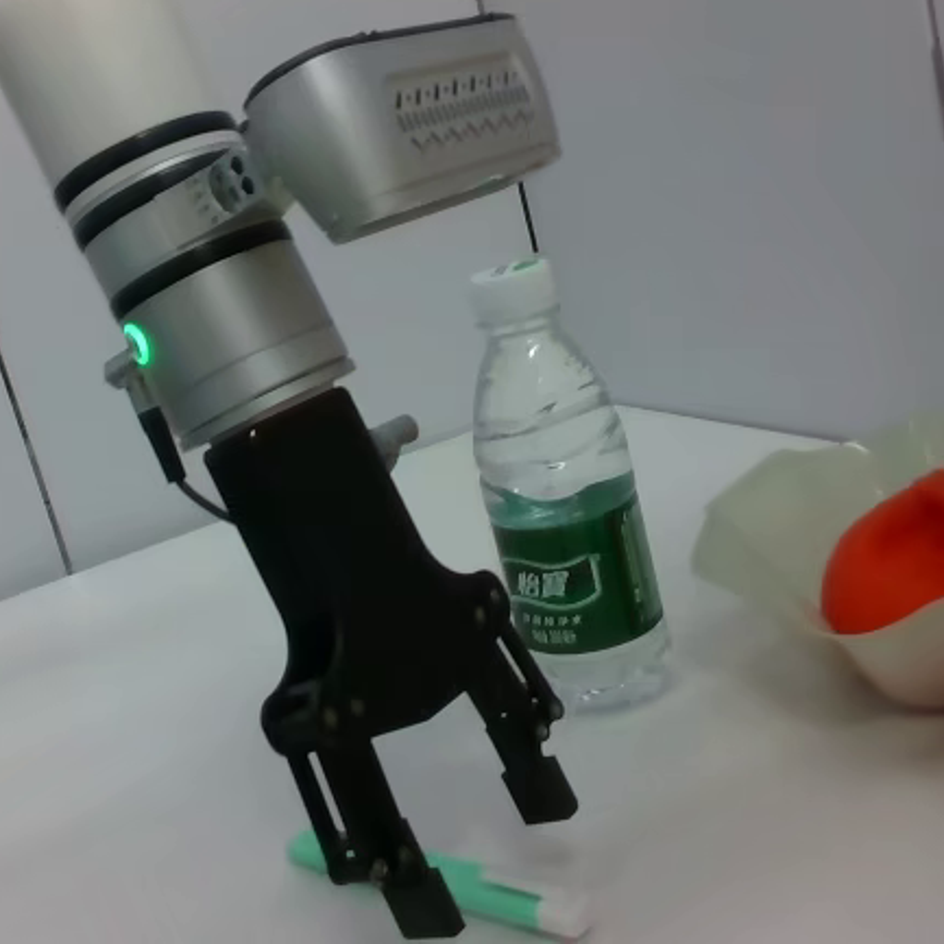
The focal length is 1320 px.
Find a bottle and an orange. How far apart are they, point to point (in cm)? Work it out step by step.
Bottle: at (563, 498), depth ≈ 50.1 cm
Orange: at (923, 543), depth ≈ 46.7 cm
Gap in the image plane ≈ 12.1 cm
Depth gap = 50.1 − 46.7 = 3.4 cm
Distance = √(gap in the image plane² + depth gap²) = √(12.1² + 3.4²) = 12.6 cm
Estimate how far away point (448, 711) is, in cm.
56.7
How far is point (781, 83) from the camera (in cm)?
73.0
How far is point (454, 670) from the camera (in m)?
0.369
